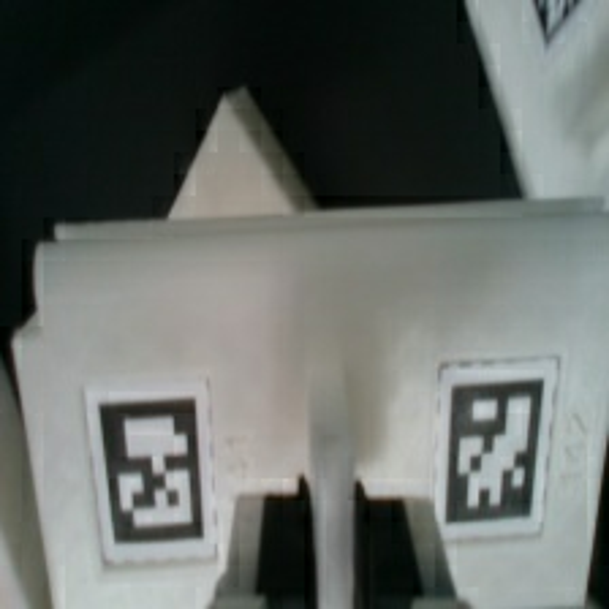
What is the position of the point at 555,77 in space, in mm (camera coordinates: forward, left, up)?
(184, -105, 53)

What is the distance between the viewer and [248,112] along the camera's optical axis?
163 millimetres

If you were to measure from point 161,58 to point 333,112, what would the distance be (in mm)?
76

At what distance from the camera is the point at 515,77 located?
18.5cm

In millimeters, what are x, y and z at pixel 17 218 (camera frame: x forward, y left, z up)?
(196, 133, 21)

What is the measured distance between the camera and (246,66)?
18.9 centimetres

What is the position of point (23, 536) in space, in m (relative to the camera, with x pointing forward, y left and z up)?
(0.185, 0.123, -0.057)

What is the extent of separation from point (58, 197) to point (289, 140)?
0.106 metres

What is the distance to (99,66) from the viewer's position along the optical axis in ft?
0.613

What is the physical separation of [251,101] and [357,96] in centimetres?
4.7

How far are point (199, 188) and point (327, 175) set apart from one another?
7.4 centimetres

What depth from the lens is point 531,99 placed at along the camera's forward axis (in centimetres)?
18.6

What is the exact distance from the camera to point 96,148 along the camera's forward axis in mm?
192

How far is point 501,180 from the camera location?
20.0 centimetres

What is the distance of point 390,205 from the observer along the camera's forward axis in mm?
201

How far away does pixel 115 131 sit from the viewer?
0.628 ft

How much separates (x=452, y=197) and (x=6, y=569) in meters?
0.212

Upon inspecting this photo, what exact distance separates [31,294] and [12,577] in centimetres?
7.1
